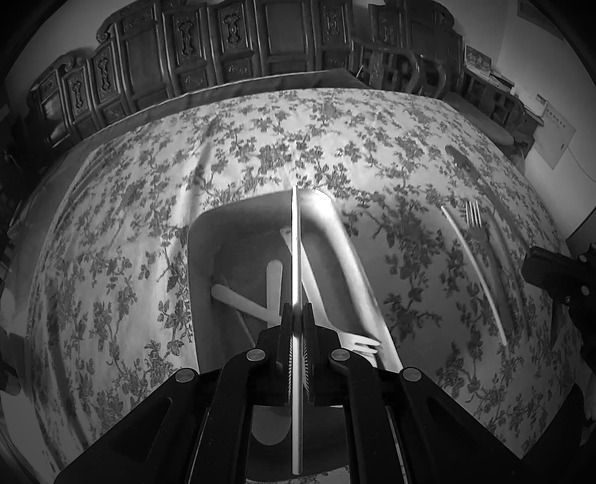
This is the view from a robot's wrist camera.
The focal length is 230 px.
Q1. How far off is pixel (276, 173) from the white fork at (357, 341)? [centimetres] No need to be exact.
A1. approx. 22 cm

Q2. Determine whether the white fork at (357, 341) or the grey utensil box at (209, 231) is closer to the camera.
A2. the white fork

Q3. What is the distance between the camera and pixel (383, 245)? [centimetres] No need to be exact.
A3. approx. 23 cm

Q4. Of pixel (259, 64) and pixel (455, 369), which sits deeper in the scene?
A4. pixel (259, 64)

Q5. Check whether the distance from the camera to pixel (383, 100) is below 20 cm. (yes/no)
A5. no

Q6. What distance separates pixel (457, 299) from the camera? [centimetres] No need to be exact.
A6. approx. 19 cm

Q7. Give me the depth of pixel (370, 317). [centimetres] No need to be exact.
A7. approx. 17 cm

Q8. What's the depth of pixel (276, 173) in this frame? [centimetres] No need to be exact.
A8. approx. 28 cm

